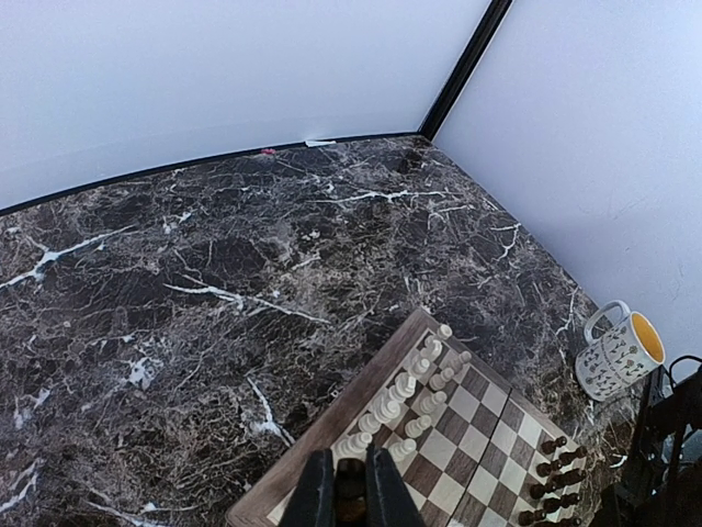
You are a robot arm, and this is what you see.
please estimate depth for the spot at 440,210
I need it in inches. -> around 24.2 inches
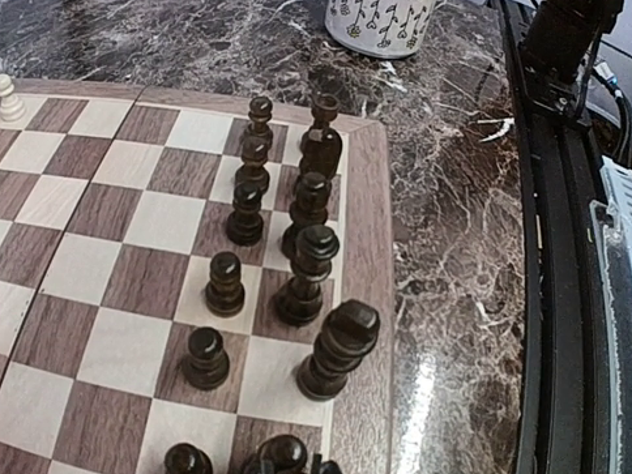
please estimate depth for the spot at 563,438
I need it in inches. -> around 7.0 inches
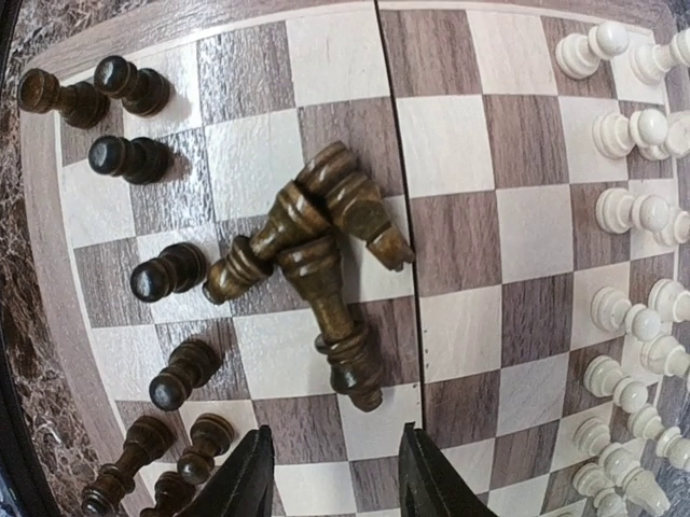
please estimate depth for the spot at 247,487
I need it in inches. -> around 2.8 inches
